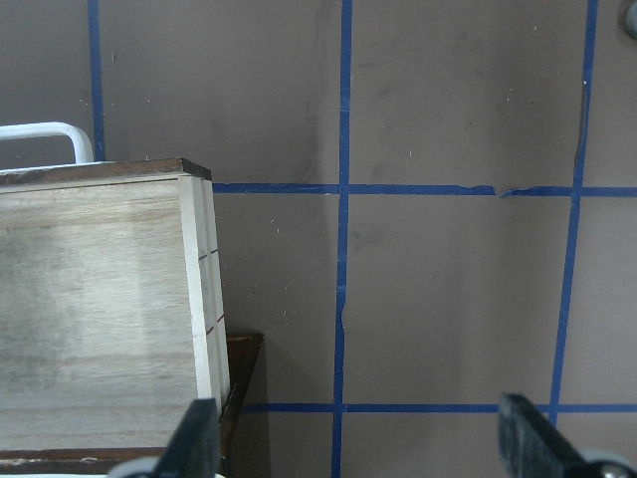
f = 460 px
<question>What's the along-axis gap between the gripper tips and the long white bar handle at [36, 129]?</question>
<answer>Approx. 6.5in.</answer>
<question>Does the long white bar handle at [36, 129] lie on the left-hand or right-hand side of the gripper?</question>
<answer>Left.</answer>
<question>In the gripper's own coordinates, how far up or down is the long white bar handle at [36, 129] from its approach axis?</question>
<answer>4.6in up.</answer>
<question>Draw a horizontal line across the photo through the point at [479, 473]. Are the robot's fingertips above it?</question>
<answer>Yes.</answer>
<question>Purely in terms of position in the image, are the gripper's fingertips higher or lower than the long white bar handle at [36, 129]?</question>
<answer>Lower.</answer>
